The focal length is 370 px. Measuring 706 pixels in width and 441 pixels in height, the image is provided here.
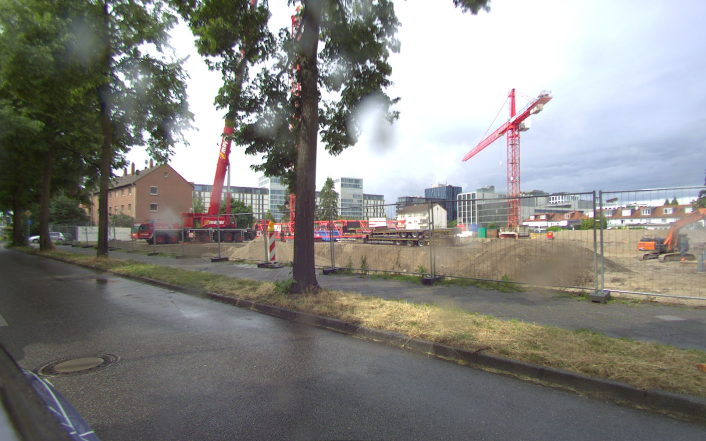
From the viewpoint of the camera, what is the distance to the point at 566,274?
26.7 metres

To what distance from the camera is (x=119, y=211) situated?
64540 mm

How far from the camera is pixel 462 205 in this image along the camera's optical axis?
338 inches

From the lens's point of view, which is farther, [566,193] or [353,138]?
[353,138]

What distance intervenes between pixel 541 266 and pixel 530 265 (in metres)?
0.76

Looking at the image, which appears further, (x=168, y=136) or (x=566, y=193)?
(x=168, y=136)

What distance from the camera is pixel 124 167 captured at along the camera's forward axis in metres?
26.6

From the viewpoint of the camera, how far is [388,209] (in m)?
9.81

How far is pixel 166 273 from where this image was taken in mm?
12024

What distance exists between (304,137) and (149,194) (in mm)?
62647

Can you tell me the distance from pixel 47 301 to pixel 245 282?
13.5 feet

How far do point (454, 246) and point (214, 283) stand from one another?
32082mm

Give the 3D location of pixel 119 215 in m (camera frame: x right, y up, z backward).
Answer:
(-36.29, 0.59, -58.33)

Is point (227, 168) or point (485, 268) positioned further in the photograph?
point (227, 168)

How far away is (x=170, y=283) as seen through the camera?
9.91 metres

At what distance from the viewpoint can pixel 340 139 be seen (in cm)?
876

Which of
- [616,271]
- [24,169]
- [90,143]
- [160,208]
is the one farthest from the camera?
[160,208]

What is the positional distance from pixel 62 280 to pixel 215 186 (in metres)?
41.1

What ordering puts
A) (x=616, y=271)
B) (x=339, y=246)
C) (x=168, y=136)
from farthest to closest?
(x=616, y=271) → (x=168, y=136) → (x=339, y=246)

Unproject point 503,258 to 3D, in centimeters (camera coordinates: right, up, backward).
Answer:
(1262, -309, -2970)

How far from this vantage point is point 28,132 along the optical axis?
2061 centimetres

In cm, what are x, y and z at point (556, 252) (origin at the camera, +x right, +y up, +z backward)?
(1950, -300, -3430)

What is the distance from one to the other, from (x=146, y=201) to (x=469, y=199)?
63.6m
